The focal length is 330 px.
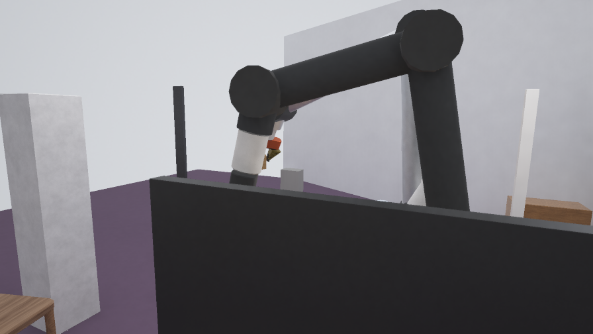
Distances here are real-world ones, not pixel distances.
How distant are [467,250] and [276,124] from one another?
2.845 feet

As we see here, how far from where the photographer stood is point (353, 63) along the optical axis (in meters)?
0.527

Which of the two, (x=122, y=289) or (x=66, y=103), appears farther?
(x=122, y=289)

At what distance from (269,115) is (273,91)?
5.3 cm

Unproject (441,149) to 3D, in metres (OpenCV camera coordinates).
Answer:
(0.229, -0.028, 0.518)

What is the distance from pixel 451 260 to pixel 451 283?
0.057 feet

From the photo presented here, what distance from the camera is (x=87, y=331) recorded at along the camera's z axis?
1.730 m

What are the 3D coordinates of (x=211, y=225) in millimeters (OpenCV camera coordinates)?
(-85, 58, 327)

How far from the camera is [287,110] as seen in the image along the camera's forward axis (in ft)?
3.361

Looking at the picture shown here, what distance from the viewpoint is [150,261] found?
255.0 cm

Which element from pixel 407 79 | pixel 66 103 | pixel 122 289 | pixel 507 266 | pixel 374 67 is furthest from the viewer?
pixel 122 289

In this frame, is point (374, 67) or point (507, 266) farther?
point (374, 67)

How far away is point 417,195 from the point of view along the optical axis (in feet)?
2.606

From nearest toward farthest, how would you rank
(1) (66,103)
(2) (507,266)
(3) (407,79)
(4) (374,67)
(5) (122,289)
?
(2) (507,266) < (4) (374,67) < (3) (407,79) < (1) (66,103) < (5) (122,289)

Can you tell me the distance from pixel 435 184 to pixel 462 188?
43 mm

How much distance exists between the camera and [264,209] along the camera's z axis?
29.9 centimetres

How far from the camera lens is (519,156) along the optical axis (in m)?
1.708

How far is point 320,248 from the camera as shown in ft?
0.921

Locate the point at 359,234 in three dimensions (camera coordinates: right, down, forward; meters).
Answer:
(0.050, 0.054, 0.265)

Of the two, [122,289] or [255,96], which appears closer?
[255,96]

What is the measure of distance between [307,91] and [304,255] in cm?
33.8

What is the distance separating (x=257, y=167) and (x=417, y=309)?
0.409 meters

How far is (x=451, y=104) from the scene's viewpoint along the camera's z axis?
0.512 metres
